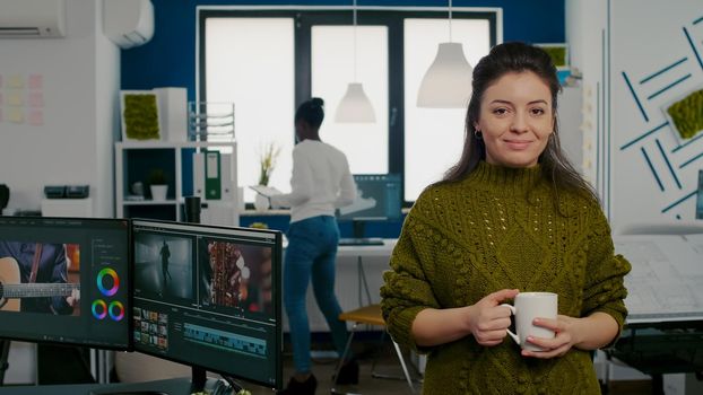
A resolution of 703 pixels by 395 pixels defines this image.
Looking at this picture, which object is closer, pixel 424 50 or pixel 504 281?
pixel 504 281

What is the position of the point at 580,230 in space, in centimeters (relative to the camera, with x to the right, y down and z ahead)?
(40, 6, 152)

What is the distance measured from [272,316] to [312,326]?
13.6ft

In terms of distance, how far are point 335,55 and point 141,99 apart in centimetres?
148

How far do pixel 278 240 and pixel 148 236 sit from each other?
417mm

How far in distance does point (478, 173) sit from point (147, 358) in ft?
5.94

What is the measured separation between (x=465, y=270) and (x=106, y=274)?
0.94 m

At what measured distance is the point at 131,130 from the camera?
5.32m

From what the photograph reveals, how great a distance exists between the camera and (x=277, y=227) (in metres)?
6.02

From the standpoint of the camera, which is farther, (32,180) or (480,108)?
(32,180)

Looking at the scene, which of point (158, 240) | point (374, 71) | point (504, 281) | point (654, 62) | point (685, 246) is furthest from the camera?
point (374, 71)

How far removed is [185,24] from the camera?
5969 millimetres

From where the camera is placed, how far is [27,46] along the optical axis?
15.8 feet

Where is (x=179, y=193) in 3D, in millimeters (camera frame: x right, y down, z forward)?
(-1099, -25, 5613)

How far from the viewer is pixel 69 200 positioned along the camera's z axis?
4719 millimetres

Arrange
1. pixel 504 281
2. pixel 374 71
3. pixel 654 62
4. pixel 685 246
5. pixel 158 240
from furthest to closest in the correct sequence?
pixel 374 71, pixel 654 62, pixel 685 246, pixel 158 240, pixel 504 281

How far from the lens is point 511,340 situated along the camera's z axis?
1.49 meters

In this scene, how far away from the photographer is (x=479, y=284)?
148 centimetres

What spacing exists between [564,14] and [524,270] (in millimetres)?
5022

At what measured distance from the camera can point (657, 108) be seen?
181 inches

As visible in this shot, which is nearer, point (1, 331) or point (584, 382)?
point (584, 382)

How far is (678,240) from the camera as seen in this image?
3.26 metres

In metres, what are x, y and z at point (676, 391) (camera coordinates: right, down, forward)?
(1.48, 0.88, 4.01)
